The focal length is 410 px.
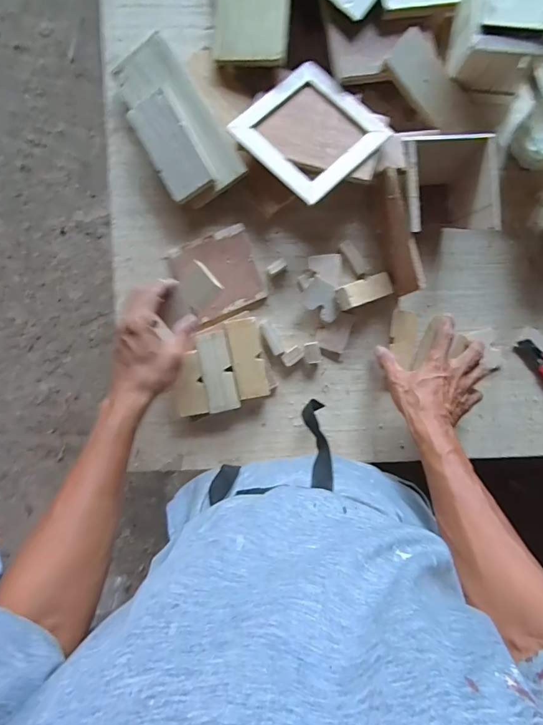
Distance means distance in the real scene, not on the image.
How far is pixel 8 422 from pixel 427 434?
139.9cm

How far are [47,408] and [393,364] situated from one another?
126.2cm

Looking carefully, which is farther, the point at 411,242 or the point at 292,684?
the point at 411,242

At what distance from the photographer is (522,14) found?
0.475 m

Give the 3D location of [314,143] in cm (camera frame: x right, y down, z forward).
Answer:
(5.7, -28.7, 53.9)

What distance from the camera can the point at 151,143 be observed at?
1.756 feet

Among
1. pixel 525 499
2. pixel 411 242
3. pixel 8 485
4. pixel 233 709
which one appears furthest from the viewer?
pixel 525 499

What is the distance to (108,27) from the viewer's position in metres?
0.574

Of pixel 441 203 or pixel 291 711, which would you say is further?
pixel 441 203

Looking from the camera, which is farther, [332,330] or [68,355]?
[68,355]

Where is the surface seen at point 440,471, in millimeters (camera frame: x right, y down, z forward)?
(180, 116, 432)

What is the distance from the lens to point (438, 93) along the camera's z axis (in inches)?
21.77

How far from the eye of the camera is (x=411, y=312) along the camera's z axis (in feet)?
1.922

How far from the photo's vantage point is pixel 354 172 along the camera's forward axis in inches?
20.72

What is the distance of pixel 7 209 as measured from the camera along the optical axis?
1.393 metres

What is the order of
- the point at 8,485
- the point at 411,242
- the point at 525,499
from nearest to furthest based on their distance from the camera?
the point at 411,242 < the point at 8,485 < the point at 525,499

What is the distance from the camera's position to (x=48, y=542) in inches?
14.17

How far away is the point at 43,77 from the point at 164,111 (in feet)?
4.085

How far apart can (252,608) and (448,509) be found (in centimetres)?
27.2

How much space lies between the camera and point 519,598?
338 millimetres

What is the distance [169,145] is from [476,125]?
0.422 meters

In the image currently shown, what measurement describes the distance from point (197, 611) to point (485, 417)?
519 millimetres

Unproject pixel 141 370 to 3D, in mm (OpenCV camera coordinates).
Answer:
(-139, 9, 437)
